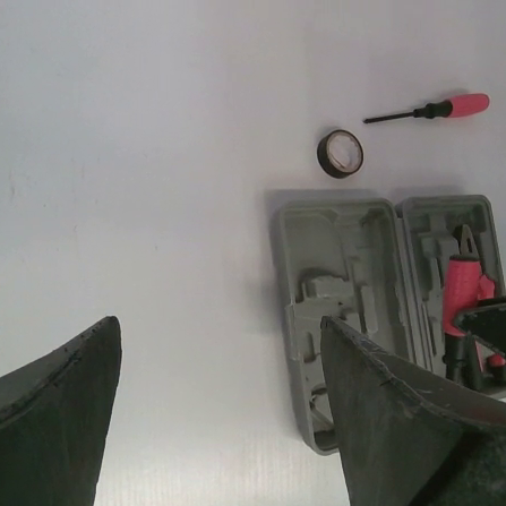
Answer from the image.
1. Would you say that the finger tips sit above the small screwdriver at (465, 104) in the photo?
No.
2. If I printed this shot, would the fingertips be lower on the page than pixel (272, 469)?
No.
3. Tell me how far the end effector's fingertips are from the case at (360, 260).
275mm.
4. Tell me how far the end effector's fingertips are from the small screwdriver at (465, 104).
439mm.
